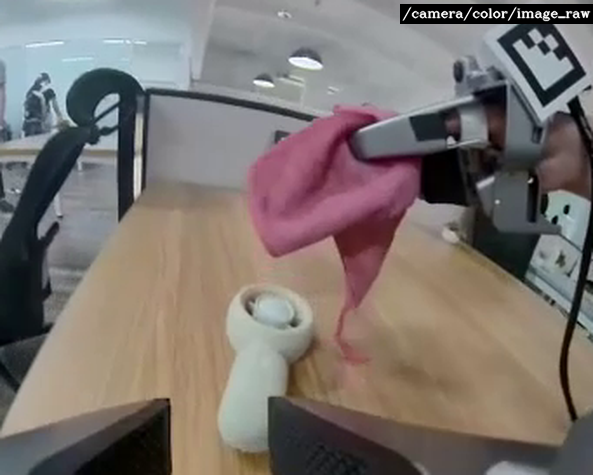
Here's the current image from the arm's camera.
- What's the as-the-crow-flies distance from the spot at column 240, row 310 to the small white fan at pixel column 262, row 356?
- Around 44 mm.
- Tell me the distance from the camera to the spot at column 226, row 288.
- Around 297 mm.
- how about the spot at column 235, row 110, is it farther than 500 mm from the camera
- Yep.
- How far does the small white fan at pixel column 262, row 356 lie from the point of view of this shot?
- Around 179 mm.
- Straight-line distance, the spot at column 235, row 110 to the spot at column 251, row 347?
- Around 698 mm.
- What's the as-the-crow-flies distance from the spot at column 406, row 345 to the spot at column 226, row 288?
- Around 226 mm.
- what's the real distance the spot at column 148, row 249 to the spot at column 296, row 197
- Around 232 mm.
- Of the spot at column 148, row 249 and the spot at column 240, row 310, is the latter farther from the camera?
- Nope.
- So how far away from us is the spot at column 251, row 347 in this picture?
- Around 190 mm.
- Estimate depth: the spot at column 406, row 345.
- Around 301 mm.
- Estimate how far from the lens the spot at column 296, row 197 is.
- Around 214 mm.
